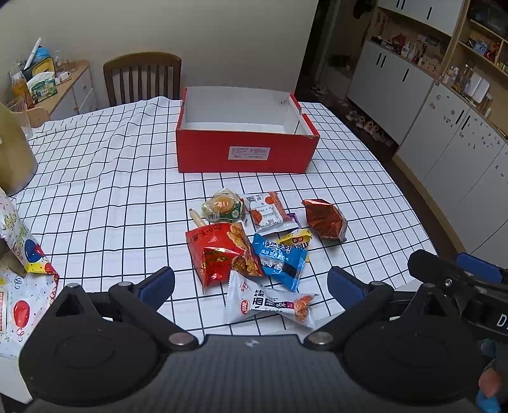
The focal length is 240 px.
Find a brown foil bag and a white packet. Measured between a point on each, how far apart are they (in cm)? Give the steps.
Brown foil bag: at (327, 220), depth ≈ 39.3 cm
White packet: at (247, 299), depth ≈ 29.9 cm
Offset across the image ≈ 16.8 cm
Depth offset = 39.3 − 29.9 = 9.4 cm
Total distance = √(offset across the image² + depth offset²) = √(16.8² + 9.4²) = 19.3 cm
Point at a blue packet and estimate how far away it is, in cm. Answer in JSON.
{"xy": [283, 263], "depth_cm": 35.1}
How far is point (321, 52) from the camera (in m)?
2.580
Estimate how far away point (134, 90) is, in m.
1.097
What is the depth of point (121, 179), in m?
0.437
